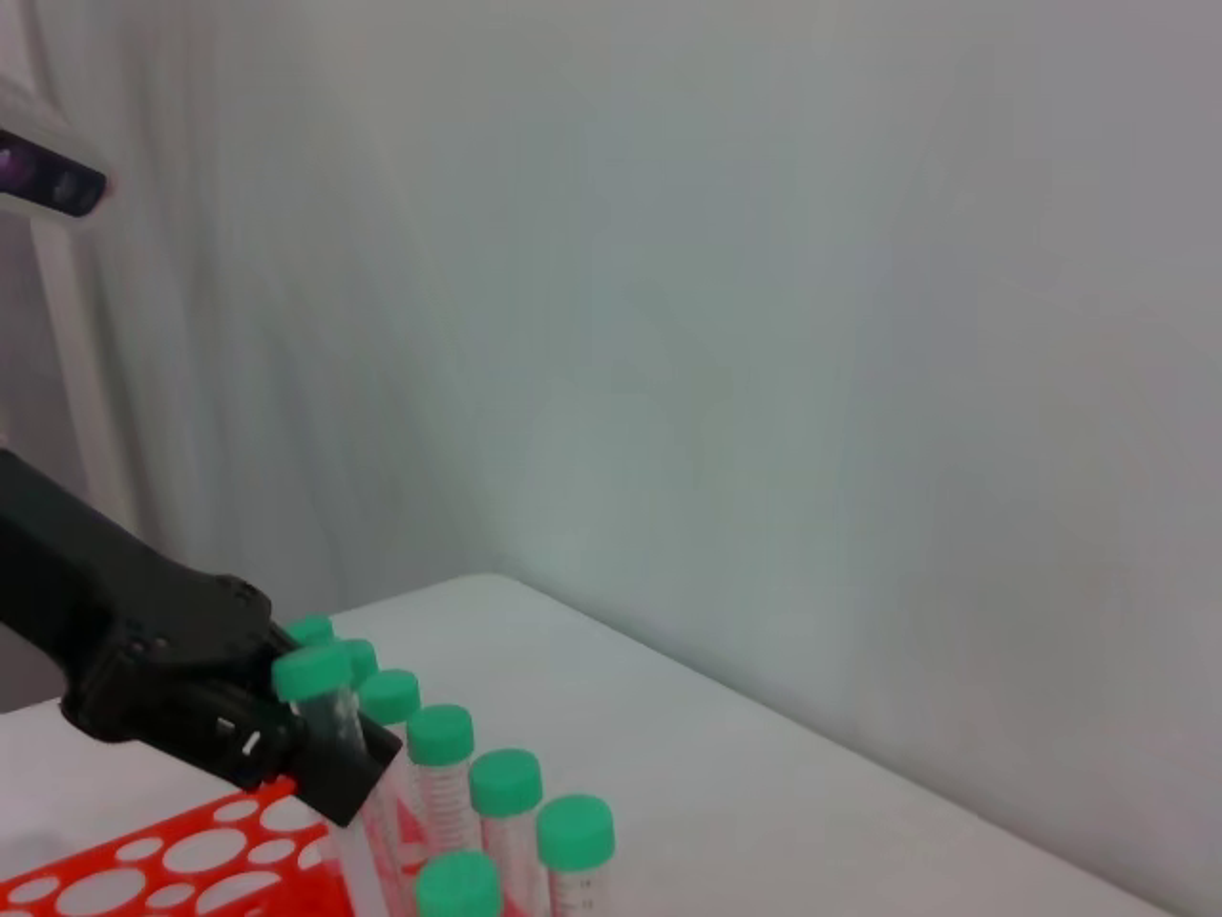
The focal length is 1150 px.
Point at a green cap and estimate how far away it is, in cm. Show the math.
Position in the image: (575, 830)
Edges: (537, 833), (613, 833)
Apparent size = 613 - 537 = 76 px
Real size: about 1.9 cm
Distance from the camera = focal length * real size / apparent size = 1150 * 1.9 / 76 = 28.8 cm
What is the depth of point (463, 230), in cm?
68.7
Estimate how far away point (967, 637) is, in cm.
45.5
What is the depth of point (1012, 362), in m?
0.413
